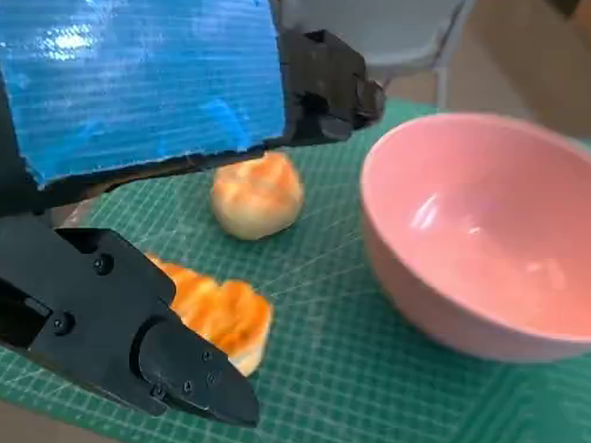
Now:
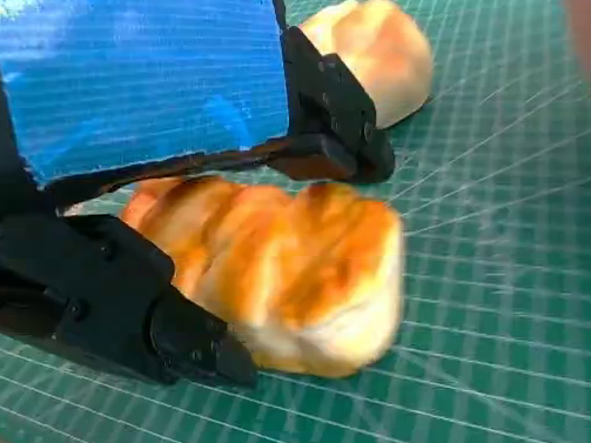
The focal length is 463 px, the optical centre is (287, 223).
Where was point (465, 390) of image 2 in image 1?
[288, 392]
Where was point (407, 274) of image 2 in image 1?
[269, 330]
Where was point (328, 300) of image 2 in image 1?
[235, 349]
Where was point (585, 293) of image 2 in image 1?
[348, 351]
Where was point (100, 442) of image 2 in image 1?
[92, 409]
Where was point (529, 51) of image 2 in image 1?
[357, 198]
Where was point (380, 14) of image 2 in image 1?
[278, 170]
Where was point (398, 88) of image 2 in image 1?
[281, 217]
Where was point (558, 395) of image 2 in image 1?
[326, 397]
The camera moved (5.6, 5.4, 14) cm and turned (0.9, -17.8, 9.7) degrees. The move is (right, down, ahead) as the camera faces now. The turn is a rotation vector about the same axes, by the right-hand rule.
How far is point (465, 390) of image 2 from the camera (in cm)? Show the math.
Same point in image 1: (288, 392)
Lens distortion: small
Without the rotation = (288, 392) rotated by (-0.9, 17.8, -9.7) degrees = (469, 395)
Disparity in y = 395 - 390 = 5 px, too small to triangulate
Depth by eye ≈ 13.5 cm
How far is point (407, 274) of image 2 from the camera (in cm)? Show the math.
Same point in image 1: (269, 330)
Lens distortion: small
Without the rotation = (269, 330) rotated by (-0.9, 17.8, -9.7) degrees = (436, 332)
Disparity in y = 332 - 274 = 58 px
Pixels from centre = 332 - 223 = 109 px
Depth = (focal length * move down - pixels from centre * move ahead) / disparity = (463 * 5.4 - 109 * 14) / 58 = (2500.2 - 1526) / 58 = 974.2 / 58 = 16.8 cm
